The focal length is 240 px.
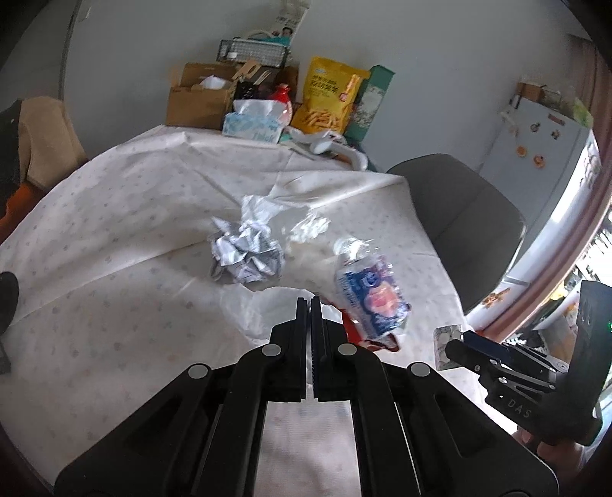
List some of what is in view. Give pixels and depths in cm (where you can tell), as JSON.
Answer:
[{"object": "cardboard box", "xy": [199, 99], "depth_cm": 46.3}, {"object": "crumpled grey paper ball", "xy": [247, 256], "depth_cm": 20.1}, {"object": "red wrapper", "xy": [350, 327]}, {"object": "white bag", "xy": [264, 310]}, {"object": "tissue box", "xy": [253, 124], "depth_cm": 49.3}, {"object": "yellow snack bag", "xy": [329, 99], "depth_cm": 68.7}]

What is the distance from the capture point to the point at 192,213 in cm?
27.3

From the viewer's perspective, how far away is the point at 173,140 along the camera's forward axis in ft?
1.30

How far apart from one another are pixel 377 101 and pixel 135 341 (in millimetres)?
1039

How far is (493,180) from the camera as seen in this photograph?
90.8cm

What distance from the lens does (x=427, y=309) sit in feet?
0.90

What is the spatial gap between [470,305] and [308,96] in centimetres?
78.5

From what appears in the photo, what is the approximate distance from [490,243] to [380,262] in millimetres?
428

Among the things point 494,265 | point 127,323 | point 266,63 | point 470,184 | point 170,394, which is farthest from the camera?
point 266,63

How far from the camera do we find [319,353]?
0.08m

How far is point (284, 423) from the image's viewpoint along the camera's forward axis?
0.14 metres

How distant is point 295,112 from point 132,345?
830 mm

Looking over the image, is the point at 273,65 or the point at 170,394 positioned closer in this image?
the point at 170,394

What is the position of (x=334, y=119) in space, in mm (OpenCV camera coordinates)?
(99, -439, 737)

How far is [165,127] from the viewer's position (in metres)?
0.47

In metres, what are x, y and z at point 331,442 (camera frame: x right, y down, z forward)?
(0.020, 0.152, 0.132)

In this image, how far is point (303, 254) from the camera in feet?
0.93

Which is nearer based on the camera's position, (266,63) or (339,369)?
(339,369)
